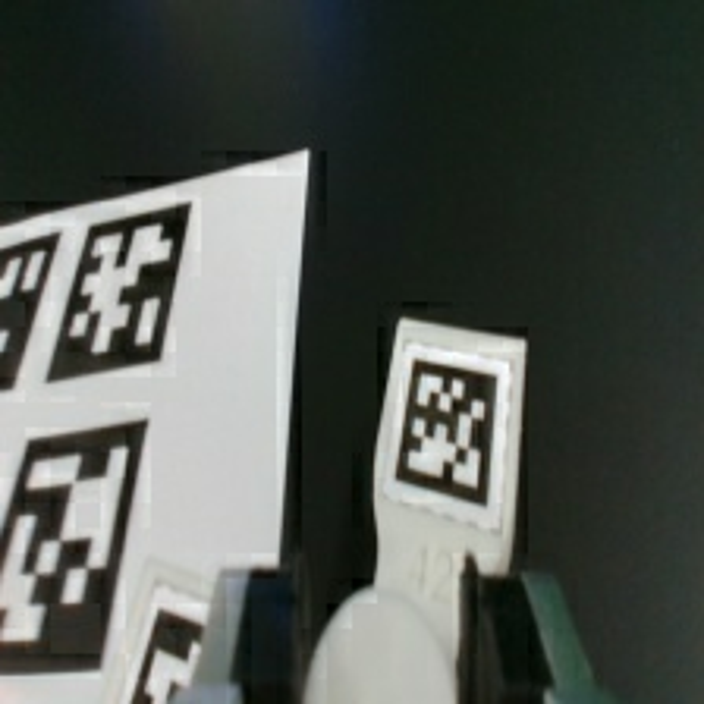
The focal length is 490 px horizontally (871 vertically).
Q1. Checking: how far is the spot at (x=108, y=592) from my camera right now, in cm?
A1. That's 14.8 cm.

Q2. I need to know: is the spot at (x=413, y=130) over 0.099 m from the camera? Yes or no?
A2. Yes.

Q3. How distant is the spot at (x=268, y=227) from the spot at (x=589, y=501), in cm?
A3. Roughly 12.4 cm.

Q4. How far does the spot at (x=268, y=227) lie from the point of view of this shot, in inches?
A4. I'd estimate 7.6 in.

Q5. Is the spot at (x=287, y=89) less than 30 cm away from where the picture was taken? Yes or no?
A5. Yes.

